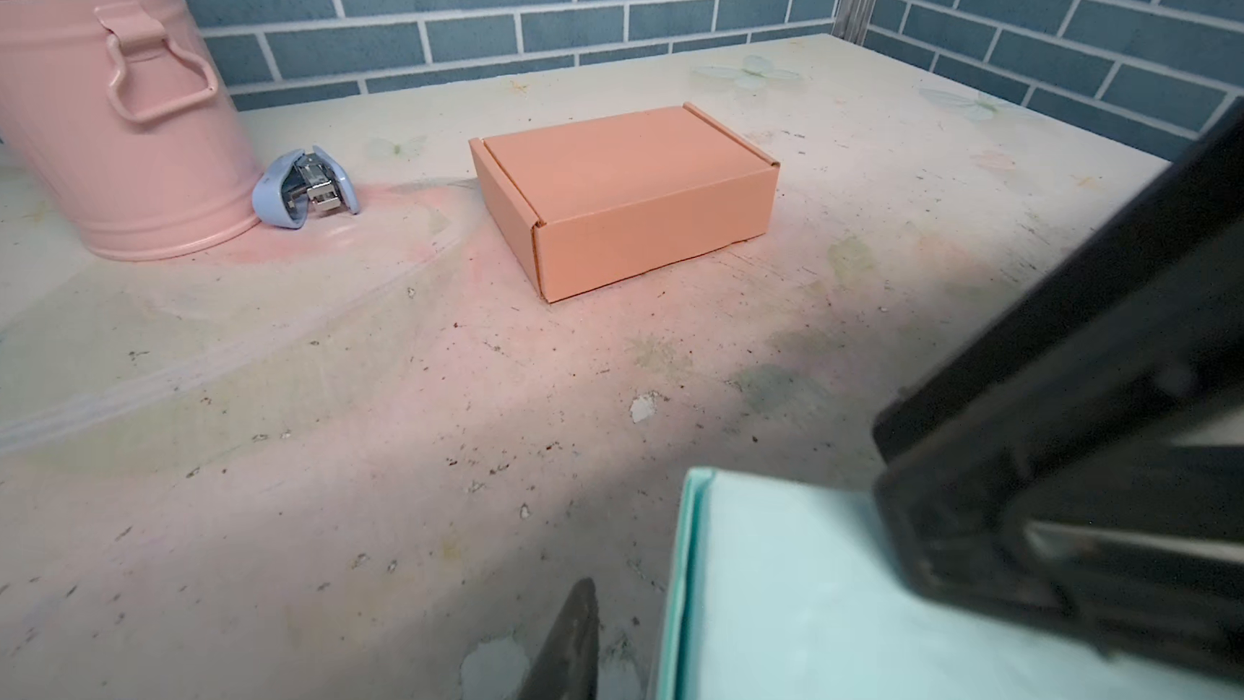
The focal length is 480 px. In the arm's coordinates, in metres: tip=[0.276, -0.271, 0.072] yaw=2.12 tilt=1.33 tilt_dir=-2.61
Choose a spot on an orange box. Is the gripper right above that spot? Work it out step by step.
Orange box: at (613, 196)
Spot straight below the gripper: (645, 598)
Offset right in the picture ≈ -0.014 m
Offset up in the picture ≈ 0.187 m
Picture right, in the arm's axes = (cos(yaw), sin(yaw)) = (cos(2.12), sin(2.12)) = (-0.522, 0.853)
Picture up, in the arm's axes = (-sin(yaw), cos(yaw)) = (-0.853, -0.522)
Move = offset right × picture right + offset up × picture up = -0.014 × (-0.522, 0.853) + 0.187 × (-0.853, -0.522) = (-0.152, -0.110) m
Target = tip + move = (0.276, -0.271) + (-0.152, -0.110) = (0.124, -0.381) m
Distance to move = √((-0.152)² + (-0.110)²) = 0.188 m
Lined up (within 0.02 m)? 0.188 ≥ 0.02, so no
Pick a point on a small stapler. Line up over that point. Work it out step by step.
Small stapler: at (305, 178)
Spot straight below the gripper: (645, 598)
Offset right in the picture ≈ -0.199 m
Offset up in the picture ≈ 0.233 m
Picture right, in the arm's axes = (cos(yaw), sin(yaw)) = (cos(2.12), sin(2.12)) = (-0.522, 0.853)
Picture up, in the arm's axes = (-sin(yaw), cos(yaw)) = (-0.853, -0.522)
Move = offset right × picture right + offset up × picture up = -0.199 × (-0.522, 0.853) + 0.233 × (-0.853, -0.522) = (-0.095, -0.291) m
Target = tip + move = (0.276, -0.271) + (-0.095, -0.291) = (0.181, -0.562) m
Distance to move = √((-0.095)² + (-0.291)²) = 0.306 m
Lined up before moving (within 0.02 m)? 0.306 ≥ 0.02, so no
